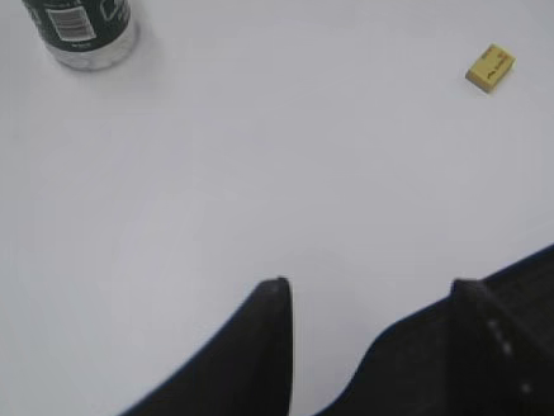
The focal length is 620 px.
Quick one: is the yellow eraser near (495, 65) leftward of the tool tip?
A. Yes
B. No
B
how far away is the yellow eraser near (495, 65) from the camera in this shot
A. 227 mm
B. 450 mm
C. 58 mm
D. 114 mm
B
